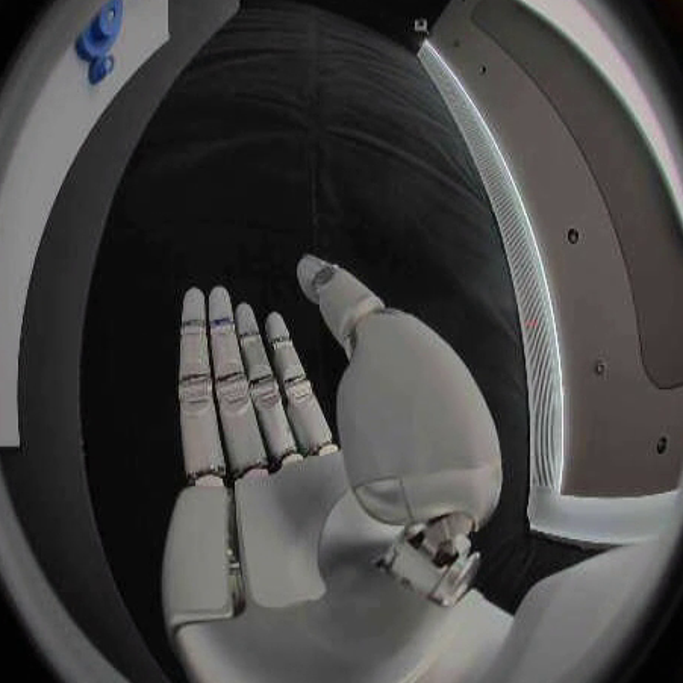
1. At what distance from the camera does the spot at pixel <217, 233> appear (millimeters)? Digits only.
501
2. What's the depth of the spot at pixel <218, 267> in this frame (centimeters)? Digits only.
50
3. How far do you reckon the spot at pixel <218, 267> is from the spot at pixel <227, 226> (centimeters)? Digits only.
11
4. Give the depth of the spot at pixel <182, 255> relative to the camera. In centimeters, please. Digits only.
45
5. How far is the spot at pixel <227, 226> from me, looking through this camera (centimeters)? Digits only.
52
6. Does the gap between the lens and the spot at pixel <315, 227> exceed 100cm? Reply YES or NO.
NO
